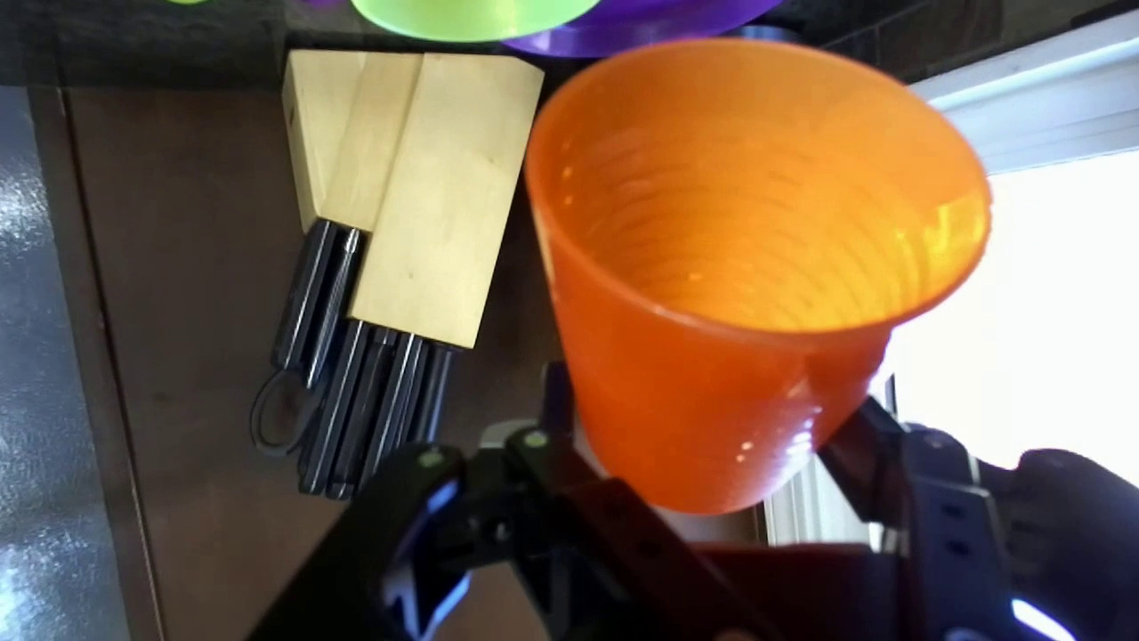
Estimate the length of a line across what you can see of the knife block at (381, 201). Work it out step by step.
Actual size ≈ 19.2 cm
Edges: (352, 316), (419, 54)
Apparent size = √((419 − 352)² + (316 − 54)²) = 270 px
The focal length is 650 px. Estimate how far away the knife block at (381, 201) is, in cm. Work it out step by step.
Depth = focal length × actual size / apparent size = 650 × 19.2 / 270 = 46.2 cm
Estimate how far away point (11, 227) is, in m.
0.46
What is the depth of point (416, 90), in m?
0.46
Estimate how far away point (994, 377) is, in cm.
58.2
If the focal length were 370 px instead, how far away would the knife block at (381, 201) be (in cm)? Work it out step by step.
Depth = focal length × actual size / apparent size = 370 × 19.2 / 270 = 26.3 cm
